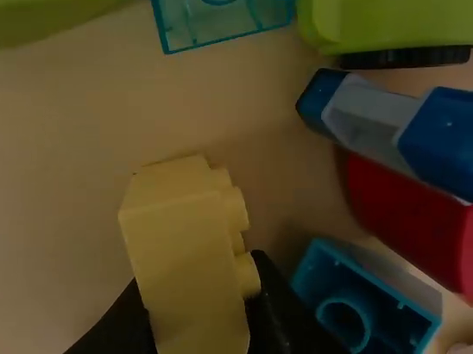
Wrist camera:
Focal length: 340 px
The pale yellow block at (x=184, y=242) is how far from the camera?

2.5 inches

what correction lines the end effector up with the pale yellow block at (x=184, y=242)? horizontal and vertical

left by 0.2 inches; up by 1.1 inches

